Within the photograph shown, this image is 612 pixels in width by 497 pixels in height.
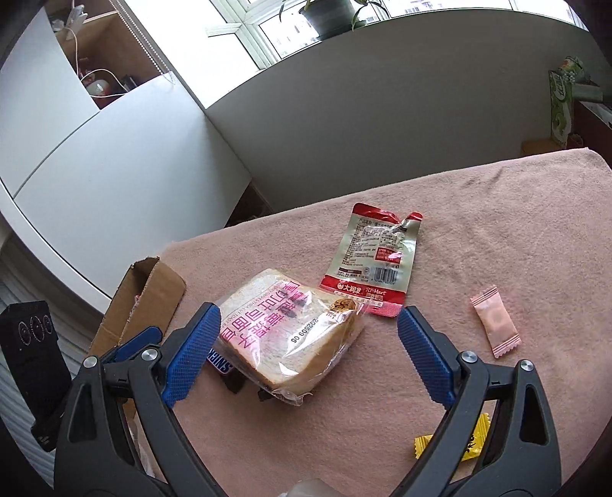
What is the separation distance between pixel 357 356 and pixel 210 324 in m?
0.110

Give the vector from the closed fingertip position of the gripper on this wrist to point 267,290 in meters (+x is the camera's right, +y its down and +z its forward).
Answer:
(-0.033, 0.004, 0.060)

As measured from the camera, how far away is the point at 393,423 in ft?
0.359

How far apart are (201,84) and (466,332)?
937mm

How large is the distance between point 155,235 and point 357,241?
0.504 meters

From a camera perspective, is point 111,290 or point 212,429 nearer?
point 212,429

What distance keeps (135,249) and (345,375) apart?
524mm

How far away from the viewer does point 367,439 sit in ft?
0.357

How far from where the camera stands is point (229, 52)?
0.871 metres

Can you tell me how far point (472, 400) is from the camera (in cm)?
4.5

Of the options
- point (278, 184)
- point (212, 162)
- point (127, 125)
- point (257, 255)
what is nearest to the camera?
point (257, 255)

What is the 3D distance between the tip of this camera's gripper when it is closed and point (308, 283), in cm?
9.5

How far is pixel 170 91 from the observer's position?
1.753 ft

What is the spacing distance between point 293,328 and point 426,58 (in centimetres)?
66.6

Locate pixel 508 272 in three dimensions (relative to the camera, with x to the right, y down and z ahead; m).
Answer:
(0.153, 0.024, 0.130)

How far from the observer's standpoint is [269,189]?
88.0 cm

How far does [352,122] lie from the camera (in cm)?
61.2

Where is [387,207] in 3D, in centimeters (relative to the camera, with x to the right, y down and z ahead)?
(8.5, -3.6, 23.7)

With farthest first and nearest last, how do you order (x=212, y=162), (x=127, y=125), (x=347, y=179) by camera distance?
(x=347, y=179) > (x=212, y=162) > (x=127, y=125)

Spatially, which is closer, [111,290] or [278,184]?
[111,290]

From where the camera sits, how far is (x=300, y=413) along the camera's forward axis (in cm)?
14.2

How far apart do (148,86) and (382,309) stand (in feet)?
2.601

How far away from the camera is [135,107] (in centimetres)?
43.6

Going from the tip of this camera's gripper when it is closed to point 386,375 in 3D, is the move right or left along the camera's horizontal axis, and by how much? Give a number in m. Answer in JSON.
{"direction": "right", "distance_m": 0.053}

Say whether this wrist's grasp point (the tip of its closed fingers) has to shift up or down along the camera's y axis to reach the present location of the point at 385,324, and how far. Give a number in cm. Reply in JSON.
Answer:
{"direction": "down", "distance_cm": 2.6}

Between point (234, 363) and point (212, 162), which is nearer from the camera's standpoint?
point (234, 363)

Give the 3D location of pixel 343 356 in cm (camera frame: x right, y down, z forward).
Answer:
(2.8, 8.7, 16.1)
